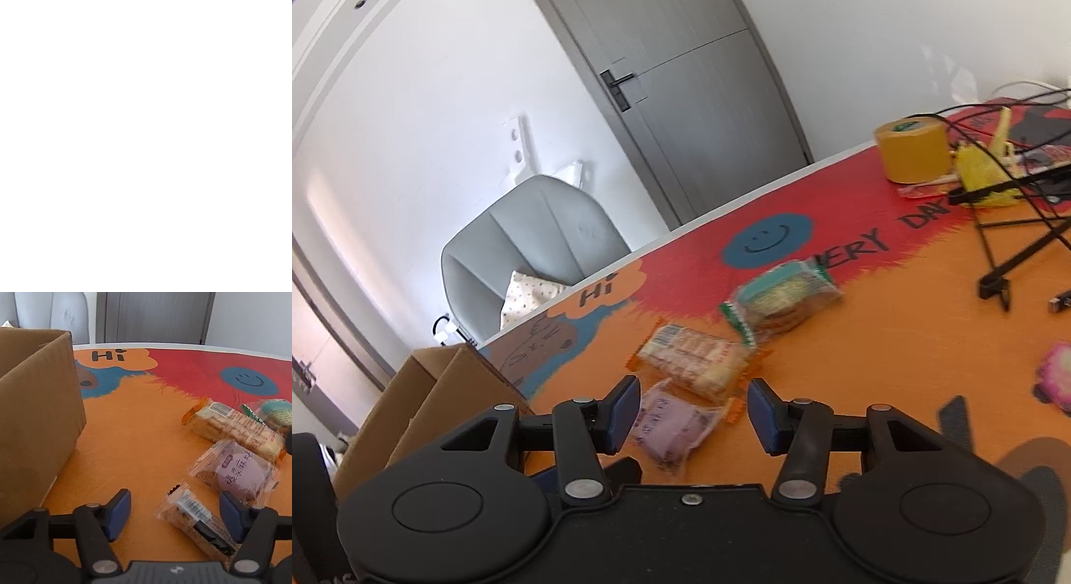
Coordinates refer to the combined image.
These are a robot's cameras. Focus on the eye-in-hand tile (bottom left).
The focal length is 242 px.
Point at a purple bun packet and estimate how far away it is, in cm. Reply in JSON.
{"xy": [236, 471], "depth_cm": 17.4}
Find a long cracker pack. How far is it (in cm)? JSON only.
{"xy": [231, 427], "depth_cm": 21.1}
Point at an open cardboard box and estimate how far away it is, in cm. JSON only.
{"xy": [1, 423], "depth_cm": 8.6}
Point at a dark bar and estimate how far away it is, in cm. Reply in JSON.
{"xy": [196, 522], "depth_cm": 13.7}
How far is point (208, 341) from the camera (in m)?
1.815
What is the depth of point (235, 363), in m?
0.396
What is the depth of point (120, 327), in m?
1.653
